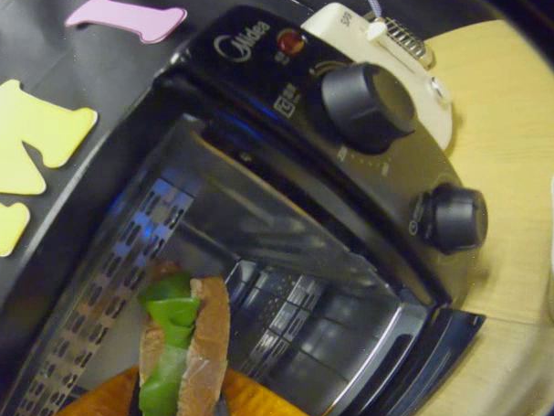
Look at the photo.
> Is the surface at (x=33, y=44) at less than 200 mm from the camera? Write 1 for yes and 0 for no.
0
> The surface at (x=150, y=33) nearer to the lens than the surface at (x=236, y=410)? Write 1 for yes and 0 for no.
0
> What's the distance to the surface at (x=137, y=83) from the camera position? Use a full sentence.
The z-distance from the camera to the surface at (x=137, y=83) is 495 mm.
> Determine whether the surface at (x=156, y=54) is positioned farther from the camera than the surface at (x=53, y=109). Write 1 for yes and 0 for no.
1
